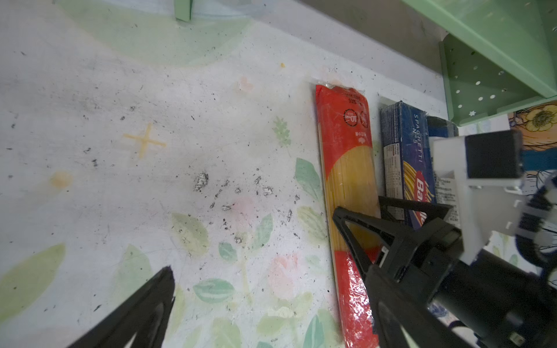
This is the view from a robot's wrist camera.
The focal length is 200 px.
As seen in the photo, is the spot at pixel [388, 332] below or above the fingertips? below
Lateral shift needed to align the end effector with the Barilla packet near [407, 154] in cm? 18.4 centimetres right
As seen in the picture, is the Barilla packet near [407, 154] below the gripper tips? no
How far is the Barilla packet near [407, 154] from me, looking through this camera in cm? approx. 26.7 centimetres
